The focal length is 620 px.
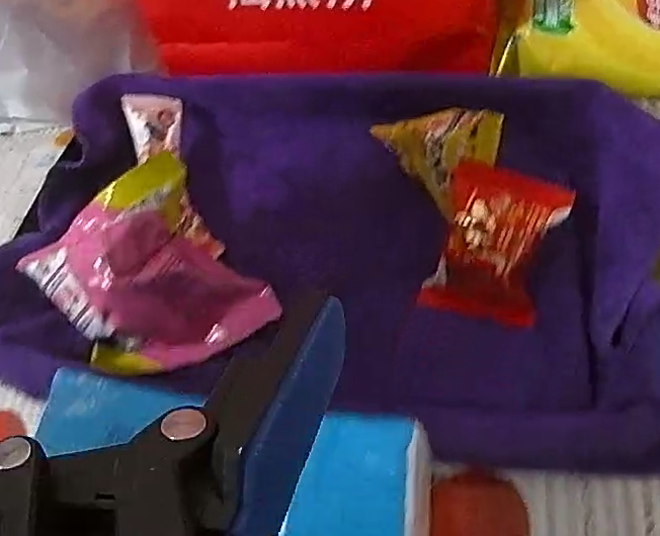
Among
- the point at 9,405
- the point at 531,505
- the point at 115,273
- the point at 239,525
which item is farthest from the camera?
the point at 9,405

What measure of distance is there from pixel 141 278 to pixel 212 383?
5.9 cm

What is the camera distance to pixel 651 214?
0.268m

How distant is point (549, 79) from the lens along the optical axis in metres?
0.322

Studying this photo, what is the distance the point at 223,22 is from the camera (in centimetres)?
36.5

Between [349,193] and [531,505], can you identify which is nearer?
[531,505]

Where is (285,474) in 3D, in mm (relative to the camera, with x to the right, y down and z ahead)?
(-8, 30, 86)

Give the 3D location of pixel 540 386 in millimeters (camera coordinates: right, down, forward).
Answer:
(87, 53, 254)

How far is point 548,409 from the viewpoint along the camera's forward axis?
247 millimetres

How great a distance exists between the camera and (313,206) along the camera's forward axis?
1.127 feet

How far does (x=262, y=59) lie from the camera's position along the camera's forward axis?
1.240 ft

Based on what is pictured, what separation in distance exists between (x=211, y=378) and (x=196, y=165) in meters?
0.147

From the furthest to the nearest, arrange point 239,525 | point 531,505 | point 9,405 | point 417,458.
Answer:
point 9,405
point 531,505
point 417,458
point 239,525

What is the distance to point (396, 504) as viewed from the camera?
7.54 inches

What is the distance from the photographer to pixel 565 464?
23.0 cm

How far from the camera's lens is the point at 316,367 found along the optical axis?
104mm

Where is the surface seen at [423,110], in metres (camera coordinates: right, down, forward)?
(0.053, -0.091, 0.349)

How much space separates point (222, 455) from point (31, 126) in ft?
1.454

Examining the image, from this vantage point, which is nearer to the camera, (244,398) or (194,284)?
(244,398)

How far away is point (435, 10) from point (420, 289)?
0.501ft

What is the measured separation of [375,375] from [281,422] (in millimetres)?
194

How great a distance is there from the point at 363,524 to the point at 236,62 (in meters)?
0.297
